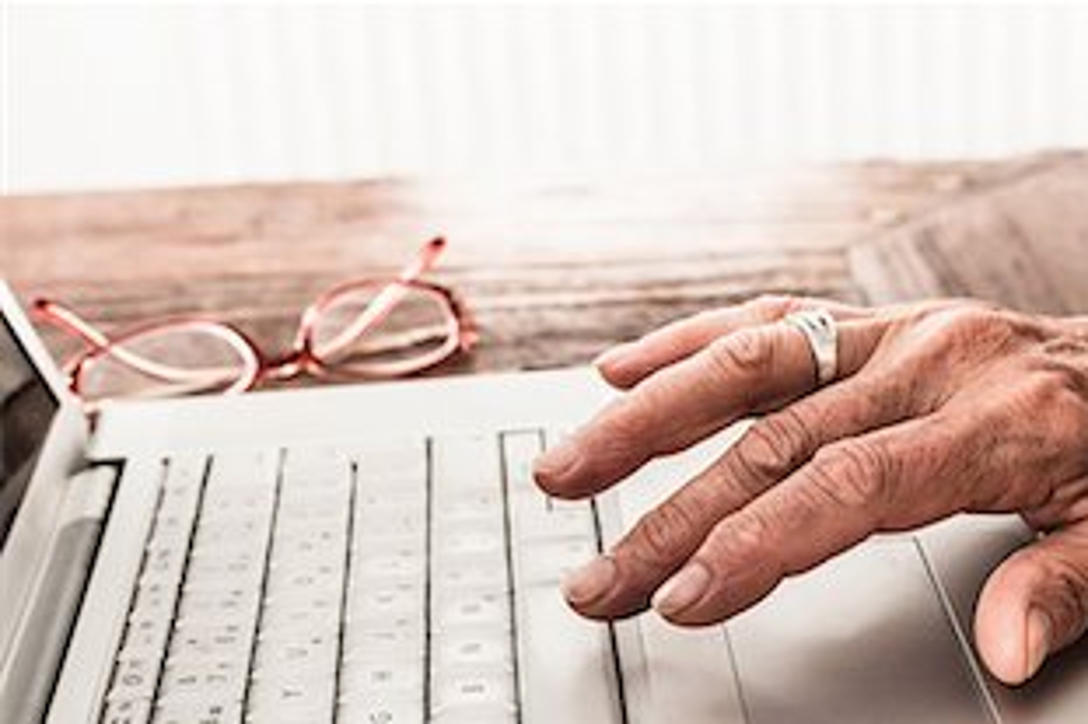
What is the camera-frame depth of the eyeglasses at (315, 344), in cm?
103.7
